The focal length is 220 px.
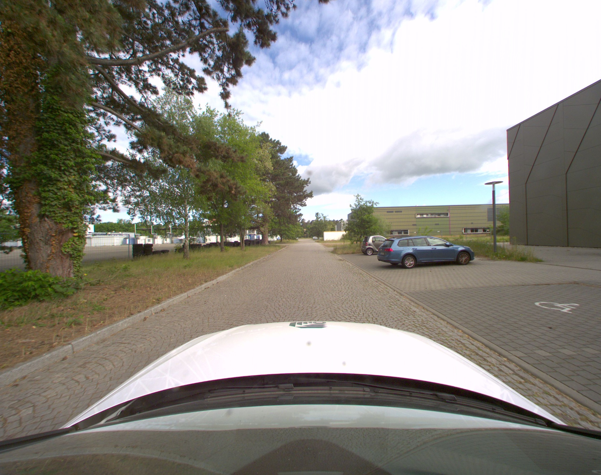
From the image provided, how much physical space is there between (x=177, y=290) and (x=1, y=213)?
8.52 m

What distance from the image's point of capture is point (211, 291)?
22.5 ft

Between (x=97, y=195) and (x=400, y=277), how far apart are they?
9.63 metres

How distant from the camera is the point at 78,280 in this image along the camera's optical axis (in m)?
5.30

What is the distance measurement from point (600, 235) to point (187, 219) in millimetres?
25625

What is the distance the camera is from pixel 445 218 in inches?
2859

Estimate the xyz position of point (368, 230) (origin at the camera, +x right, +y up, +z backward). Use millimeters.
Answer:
(6072, 540, -21289)

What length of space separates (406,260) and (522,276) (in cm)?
393

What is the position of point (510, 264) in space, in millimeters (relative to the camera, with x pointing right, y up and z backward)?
(8991, -1210, -9832)

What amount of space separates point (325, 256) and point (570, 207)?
16.7 meters

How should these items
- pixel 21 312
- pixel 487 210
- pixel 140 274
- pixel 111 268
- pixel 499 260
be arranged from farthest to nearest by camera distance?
pixel 487 210 > pixel 499 260 > pixel 111 268 > pixel 140 274 > pixel 21 312

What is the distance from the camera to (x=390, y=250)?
34.6 feet

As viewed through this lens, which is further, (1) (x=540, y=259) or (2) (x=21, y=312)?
(1) (x=540, y=259)

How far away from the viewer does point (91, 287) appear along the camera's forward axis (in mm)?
5464

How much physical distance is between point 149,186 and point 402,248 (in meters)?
13.9

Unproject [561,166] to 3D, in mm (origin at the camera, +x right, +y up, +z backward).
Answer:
(17610, 4685, -15392)

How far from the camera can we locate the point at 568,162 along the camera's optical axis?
15.0 metres

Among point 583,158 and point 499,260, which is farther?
point 583,158

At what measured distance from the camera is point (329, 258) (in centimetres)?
1626

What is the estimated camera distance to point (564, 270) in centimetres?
789

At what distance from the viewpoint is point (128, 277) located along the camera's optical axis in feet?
24.0

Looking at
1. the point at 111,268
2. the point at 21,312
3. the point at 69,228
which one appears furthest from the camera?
the point at 111,268

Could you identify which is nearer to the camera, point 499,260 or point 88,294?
point 88,294
